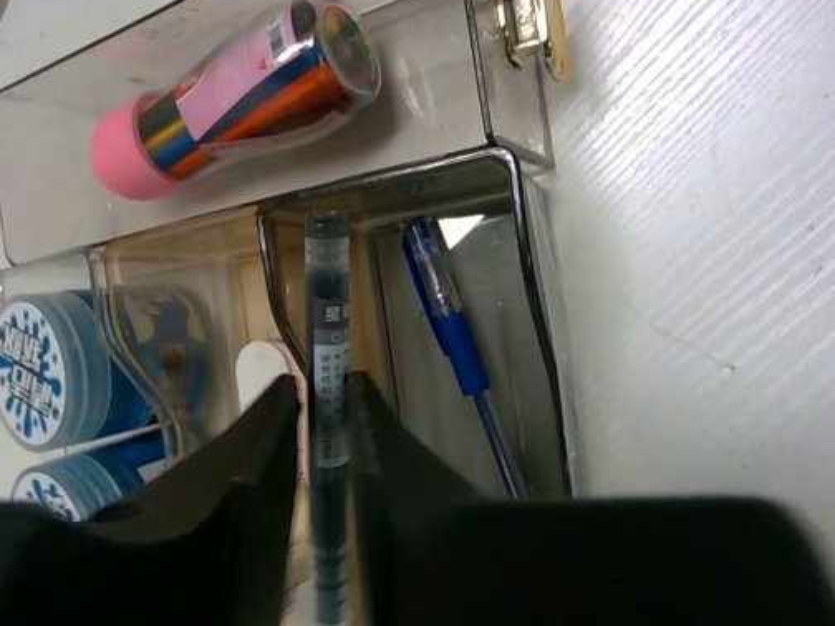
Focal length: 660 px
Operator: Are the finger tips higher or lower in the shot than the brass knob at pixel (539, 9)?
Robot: In the shot, the finger tips appear lower than the brass knob at pixel (539, 9).
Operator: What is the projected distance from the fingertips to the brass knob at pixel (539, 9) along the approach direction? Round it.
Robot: The brass knob at pixel (539, 9): 10 cm.
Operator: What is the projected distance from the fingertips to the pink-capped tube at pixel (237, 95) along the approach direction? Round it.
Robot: The pink-capped tube at pixel (237, 95): 12 cm.
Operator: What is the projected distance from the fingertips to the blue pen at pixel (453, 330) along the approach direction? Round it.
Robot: The blue pen at pixel (453, 330): 6 cm.
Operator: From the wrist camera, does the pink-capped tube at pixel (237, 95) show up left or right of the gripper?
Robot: I'd say left.
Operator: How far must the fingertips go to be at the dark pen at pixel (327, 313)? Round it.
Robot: Distance is 2 cm.
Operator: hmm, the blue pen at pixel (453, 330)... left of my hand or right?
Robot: That's right.
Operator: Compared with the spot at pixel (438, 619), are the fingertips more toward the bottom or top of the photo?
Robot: The fingertips are nearer the top of the photo than the spot at pixel (438, 619).
